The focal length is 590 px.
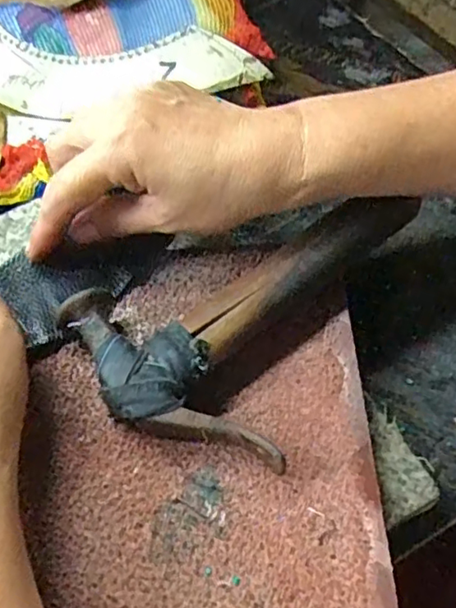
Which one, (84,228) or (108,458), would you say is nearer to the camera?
(108,458)

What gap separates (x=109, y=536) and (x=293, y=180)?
174mm

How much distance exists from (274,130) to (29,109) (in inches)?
9.21

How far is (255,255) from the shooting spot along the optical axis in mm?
317

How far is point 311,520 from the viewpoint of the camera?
0.245 m

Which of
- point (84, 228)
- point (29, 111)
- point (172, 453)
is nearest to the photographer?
point (172, 453)

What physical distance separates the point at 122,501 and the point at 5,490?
57 mm

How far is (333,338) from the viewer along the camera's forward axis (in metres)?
0.289

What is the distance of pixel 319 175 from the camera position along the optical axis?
26.7 cm

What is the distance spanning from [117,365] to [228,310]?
56 millimetres

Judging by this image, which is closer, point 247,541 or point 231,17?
point 247,541

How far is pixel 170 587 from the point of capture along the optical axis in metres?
0.232

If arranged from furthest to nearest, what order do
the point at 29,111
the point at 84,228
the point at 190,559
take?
the point at 29,111 → the point at 84,228 → the point at 190,559

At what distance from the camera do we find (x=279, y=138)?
26.3 cm

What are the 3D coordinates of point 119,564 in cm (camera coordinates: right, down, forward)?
(-4.5, 10.8, 23.8)

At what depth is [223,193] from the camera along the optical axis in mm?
266

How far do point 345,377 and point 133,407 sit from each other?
0.101 metres

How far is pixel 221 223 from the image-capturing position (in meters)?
0.277

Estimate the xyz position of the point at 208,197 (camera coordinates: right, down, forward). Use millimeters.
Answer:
(-9, -47, 267)

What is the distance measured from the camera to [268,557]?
237mm

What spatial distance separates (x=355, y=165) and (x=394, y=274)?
0.105 metres

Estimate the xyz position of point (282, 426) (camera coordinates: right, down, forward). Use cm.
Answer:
(2.5, 5.6, 26.7)

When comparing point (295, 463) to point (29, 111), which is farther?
point (29, 111)
